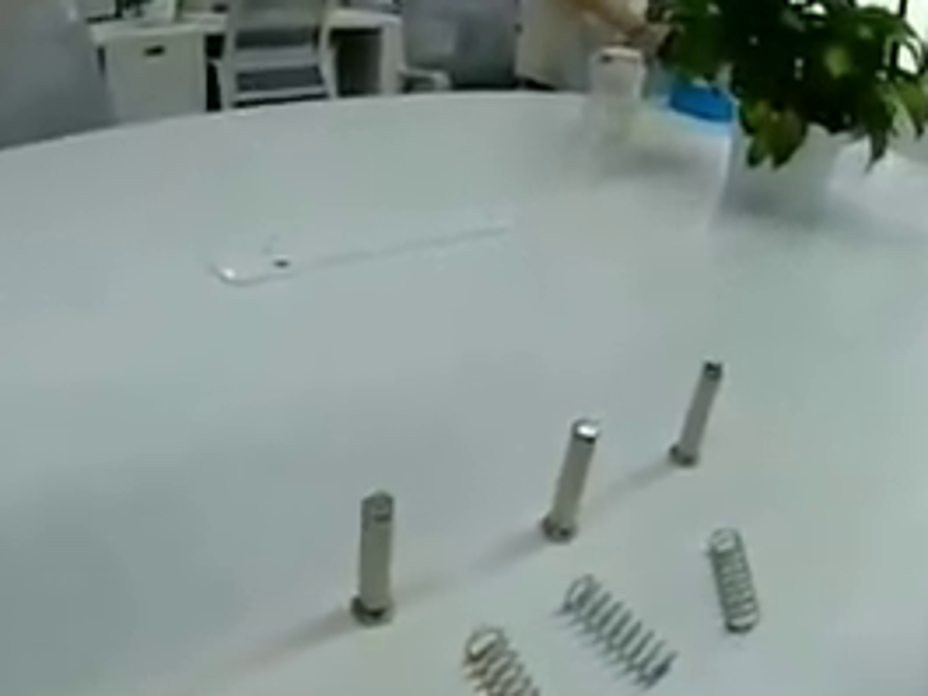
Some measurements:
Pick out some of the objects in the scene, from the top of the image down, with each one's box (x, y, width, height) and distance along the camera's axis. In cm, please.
1. white desk: [91, 7, 312, 91]; 288.4 cm
2. metal pin: [543, 420, 56, 122]; 32.5 cm
3. metal pin: [350, 490, 46, 136]; 28.0 cm
4. metal spring: [707, 528, 53, 105]; 31.9 cm
5. metal spring: [564, 574, 112, 112]; 28.5 cm

